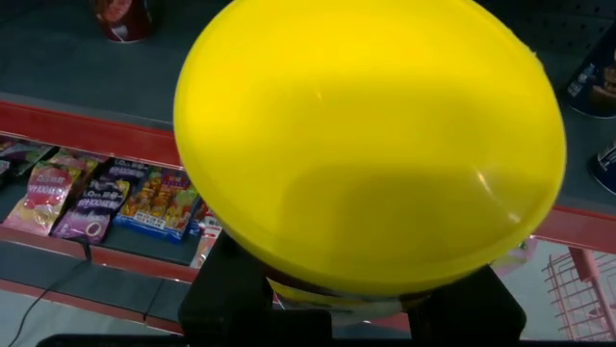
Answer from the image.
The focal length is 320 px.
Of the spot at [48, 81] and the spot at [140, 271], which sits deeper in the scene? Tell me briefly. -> Farther: the spot at [140, 271]
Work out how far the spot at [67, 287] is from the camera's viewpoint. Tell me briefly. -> 100.1 centimetres.
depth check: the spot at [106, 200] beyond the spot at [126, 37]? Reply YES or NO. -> YES.
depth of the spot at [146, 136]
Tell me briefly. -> Maybe 32.4 centimetres.
